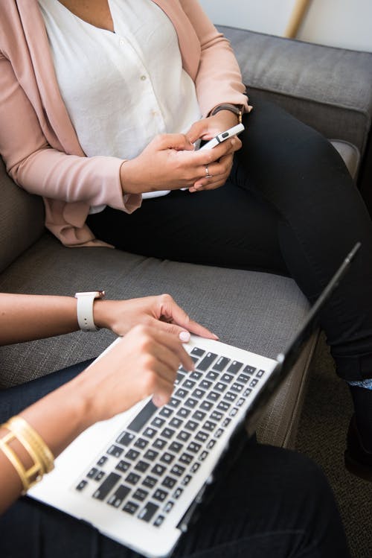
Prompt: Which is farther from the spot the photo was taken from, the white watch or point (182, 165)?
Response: point (182, 165)

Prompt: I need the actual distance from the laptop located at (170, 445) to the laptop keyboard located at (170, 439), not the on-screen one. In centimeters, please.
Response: 0.7cm

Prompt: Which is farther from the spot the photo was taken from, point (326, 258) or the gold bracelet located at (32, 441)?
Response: point (326, 258)

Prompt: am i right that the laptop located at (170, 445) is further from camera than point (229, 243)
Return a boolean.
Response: false

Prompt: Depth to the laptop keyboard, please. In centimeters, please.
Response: 96.2cm

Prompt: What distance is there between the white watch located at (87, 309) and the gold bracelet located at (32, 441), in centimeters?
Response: 27.9cm

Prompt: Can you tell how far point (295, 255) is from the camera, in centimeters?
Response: 128.7cm

